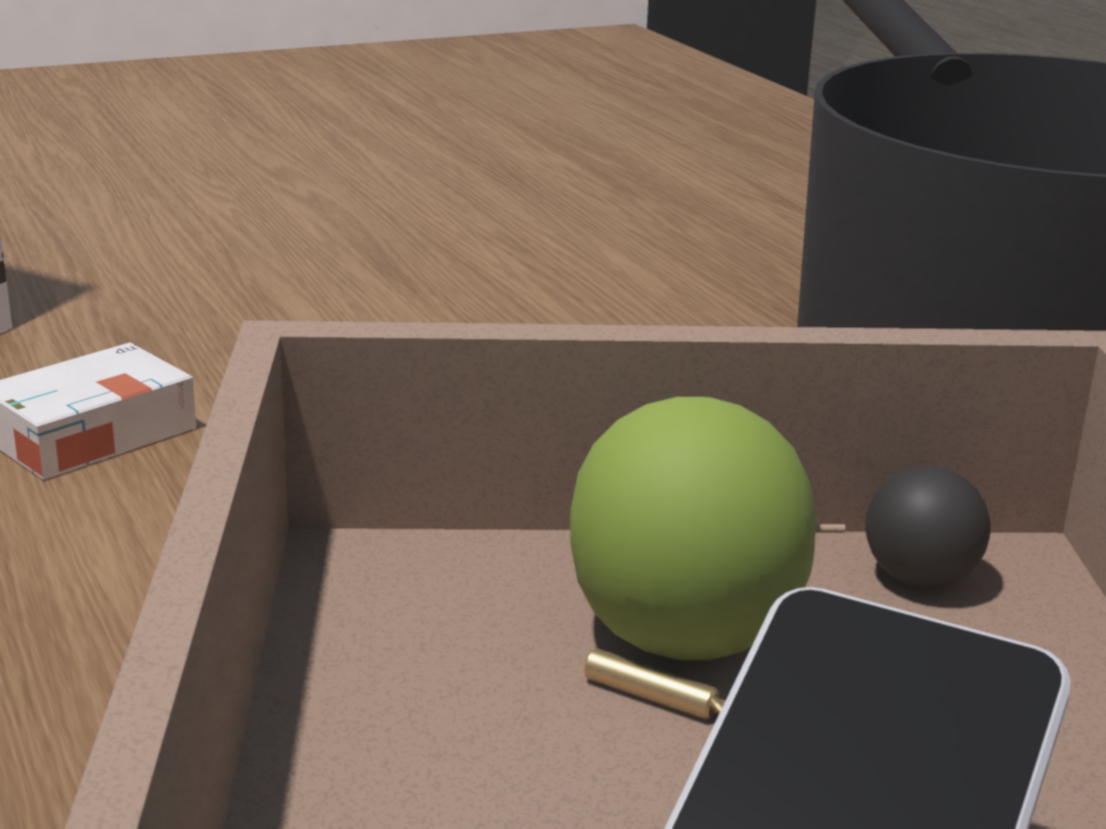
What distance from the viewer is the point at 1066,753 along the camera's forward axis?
0.453 m

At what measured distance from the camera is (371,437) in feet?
1.775

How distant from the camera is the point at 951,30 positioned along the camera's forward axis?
5.069m

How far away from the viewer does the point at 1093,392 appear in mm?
542

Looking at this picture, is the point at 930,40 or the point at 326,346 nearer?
the point at 326,346

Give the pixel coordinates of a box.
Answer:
[92, 409]

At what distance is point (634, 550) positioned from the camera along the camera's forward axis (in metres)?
0.449

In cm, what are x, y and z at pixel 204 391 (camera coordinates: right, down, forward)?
(-14.4, -0.9, 66.1)

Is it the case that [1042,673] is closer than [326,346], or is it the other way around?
[1042,673]

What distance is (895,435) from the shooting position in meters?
0.549

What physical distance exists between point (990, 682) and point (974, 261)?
259 mm

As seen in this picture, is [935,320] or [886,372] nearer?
[886,372]

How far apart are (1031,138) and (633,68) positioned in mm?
482

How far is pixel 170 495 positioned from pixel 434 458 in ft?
0.345

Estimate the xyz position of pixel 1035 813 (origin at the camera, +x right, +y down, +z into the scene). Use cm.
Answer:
(12.9, 10.7, 42.9)

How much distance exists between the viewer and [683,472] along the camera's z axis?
44.9 cm

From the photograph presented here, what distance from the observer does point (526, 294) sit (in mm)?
772

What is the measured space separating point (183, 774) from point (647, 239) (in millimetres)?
540
